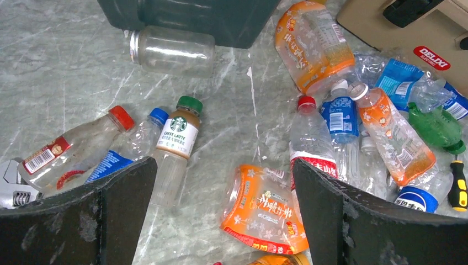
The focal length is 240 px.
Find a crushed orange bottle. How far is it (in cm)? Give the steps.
Position in the image: (265, 210)
Endpoints: (260, 250), (279, 175)
Size in pixels = sqrt((279 - 260)^2 + (250 - 175)^2) = 77 px
Physical size ≈ 10.9 cm
Distance from the camera = focal length * physical size / size in pixels = 240 * 10.9 / 77 = 34.0 cm
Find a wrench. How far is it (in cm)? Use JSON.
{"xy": [14, 187], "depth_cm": 32.1}
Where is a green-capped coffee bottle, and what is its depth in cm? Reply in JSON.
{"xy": [176, 138], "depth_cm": 34.6}
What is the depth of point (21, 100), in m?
0.362
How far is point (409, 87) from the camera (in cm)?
41.1
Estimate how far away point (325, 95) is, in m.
0.446
